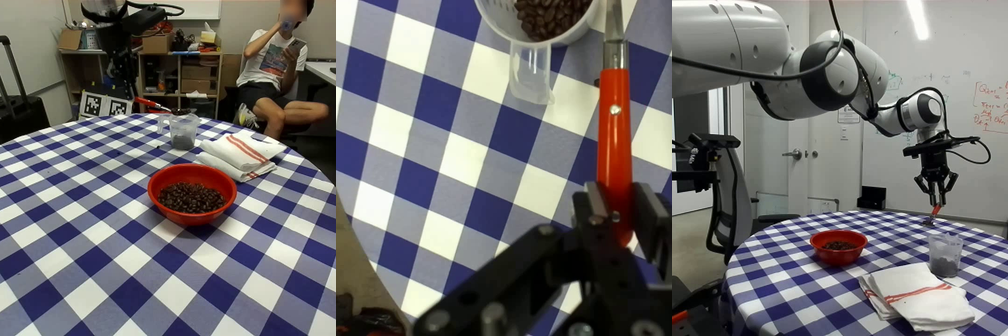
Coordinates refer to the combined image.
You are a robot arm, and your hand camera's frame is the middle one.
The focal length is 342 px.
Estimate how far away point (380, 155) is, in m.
0.355
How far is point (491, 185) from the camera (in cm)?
33.6
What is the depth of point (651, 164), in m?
0.299
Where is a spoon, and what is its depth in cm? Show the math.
Pixel: (614, 134)
Endpoints: (598, 123), (630, 122)
Span in the image = sqrt((630 - 598)**2 + (123 - 122)**2) = 32 px
Physical span ~ 1.6 cm
Distance = focal length * physical span / span in the image = 342 * 1.6 / 32 = 17.1 cm
